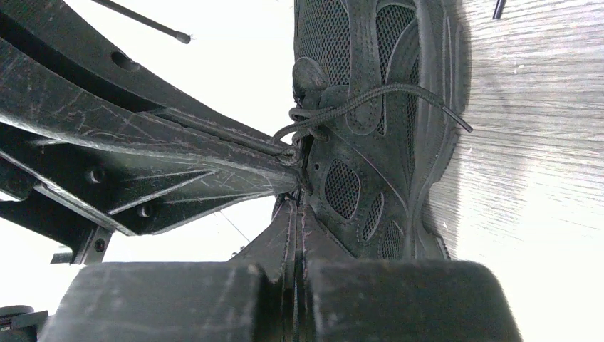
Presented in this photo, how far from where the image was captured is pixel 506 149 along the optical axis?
15.8cm

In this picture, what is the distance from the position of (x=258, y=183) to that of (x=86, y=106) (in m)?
0.066

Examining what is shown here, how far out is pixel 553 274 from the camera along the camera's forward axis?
0.510 feet

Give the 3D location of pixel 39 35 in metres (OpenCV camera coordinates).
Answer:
(-0.078, -0.040, 0.090)

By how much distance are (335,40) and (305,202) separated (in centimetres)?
7.8

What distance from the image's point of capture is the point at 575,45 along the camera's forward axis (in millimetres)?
124

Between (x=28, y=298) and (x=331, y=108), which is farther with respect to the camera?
(x=28, y=298)

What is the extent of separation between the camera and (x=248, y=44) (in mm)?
372

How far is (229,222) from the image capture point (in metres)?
0.715

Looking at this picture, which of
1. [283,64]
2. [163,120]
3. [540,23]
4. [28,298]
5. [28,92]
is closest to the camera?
[28,92]

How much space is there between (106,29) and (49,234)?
653 millimetres

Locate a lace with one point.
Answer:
(339, 112)

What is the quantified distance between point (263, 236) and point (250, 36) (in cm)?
32.7

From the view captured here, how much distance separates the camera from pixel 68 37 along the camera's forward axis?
0.318 feet

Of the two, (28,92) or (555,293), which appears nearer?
(28,92)

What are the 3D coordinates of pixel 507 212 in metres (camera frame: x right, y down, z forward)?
(0.111, 0.022, 0.166)

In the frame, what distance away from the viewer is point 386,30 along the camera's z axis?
140mm

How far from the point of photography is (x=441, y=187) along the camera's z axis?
198 millimetres
